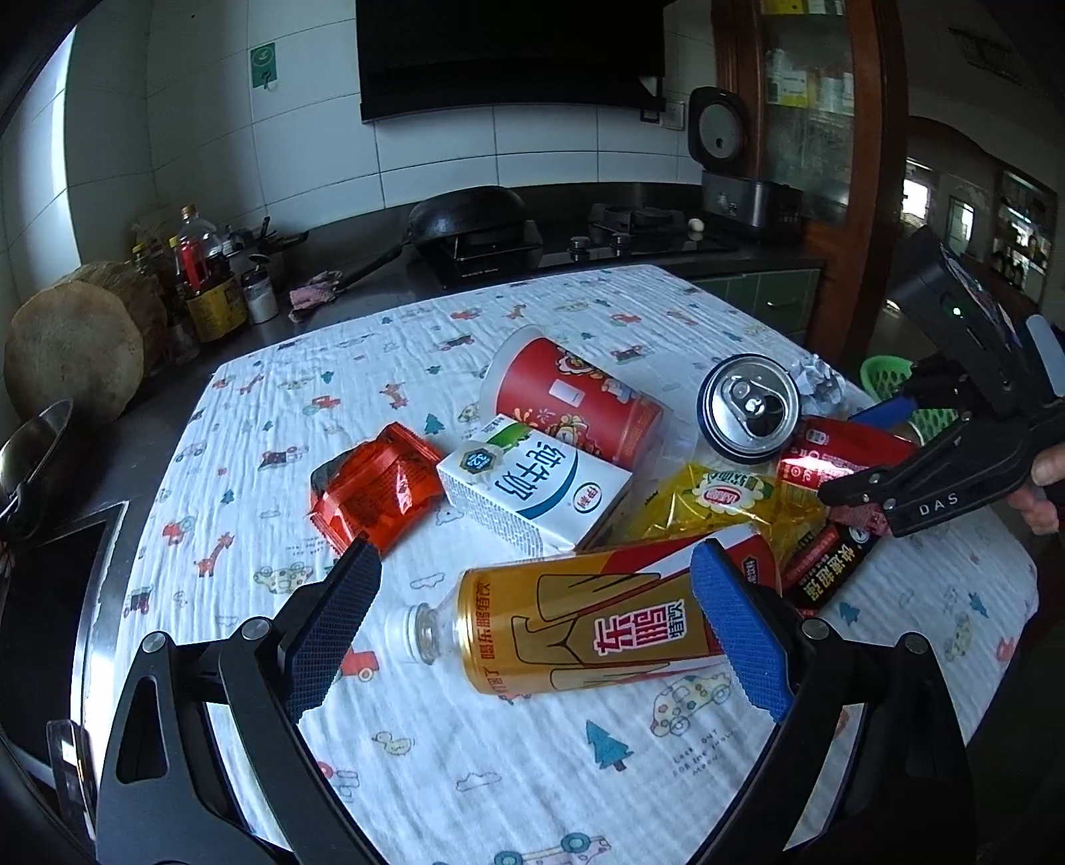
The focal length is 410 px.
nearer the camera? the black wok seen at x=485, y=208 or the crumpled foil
The crumpled foil
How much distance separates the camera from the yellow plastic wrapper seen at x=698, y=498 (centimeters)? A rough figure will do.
21 cm
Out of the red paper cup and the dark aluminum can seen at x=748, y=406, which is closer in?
The dark aluminum can
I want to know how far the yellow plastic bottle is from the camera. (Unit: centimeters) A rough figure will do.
15 cm
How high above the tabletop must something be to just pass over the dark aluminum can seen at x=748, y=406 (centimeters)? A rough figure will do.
11 cm
